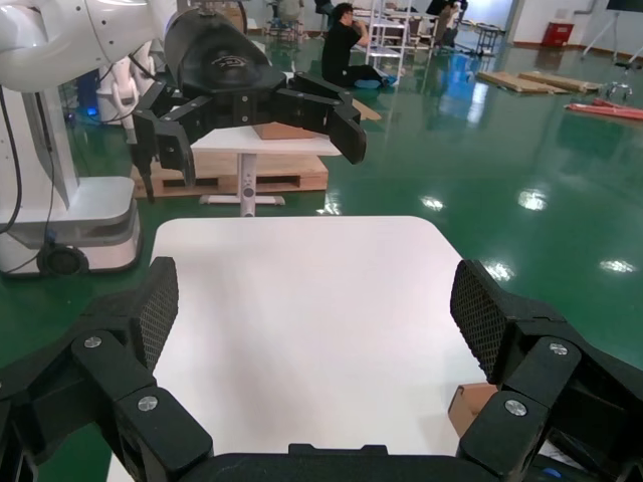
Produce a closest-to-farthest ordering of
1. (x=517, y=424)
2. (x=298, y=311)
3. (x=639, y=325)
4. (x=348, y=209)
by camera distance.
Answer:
(x=517, y=424)
(x=298, y=311)
(x=639, y=325)
(x=348, y=209)

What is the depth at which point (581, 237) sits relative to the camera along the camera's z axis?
249.7 centimetres

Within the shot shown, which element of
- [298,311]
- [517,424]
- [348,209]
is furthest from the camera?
[348,209]

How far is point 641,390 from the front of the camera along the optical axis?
0.094 m

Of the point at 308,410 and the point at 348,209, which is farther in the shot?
the point at 348,209

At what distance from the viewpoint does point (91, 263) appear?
1.934 m

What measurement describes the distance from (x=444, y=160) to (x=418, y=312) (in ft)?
9.362

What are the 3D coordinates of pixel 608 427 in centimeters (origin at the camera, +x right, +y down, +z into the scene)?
(6.1, 4.0, 9.7)

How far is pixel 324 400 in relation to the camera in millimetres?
562

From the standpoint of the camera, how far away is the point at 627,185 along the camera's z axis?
307.3cm

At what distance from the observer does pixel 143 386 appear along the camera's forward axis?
0.084 m

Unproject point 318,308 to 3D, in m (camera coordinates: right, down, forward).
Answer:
(-0.005, 0.110, 0.709)

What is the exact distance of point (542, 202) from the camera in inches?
111.66

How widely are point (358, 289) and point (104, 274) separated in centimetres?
154.4

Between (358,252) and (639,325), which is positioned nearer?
(358,252)

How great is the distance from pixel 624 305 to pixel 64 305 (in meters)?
2.406

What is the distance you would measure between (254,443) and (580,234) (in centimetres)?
253.5

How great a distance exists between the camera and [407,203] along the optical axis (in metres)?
2.780

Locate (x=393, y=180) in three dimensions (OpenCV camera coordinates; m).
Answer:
(0.487, -0.416, 3.057)

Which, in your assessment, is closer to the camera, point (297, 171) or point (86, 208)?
point (86, 208)

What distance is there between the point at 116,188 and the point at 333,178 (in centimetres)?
147.4

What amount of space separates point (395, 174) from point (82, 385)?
3141 mm

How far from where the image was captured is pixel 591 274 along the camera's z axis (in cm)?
221.4
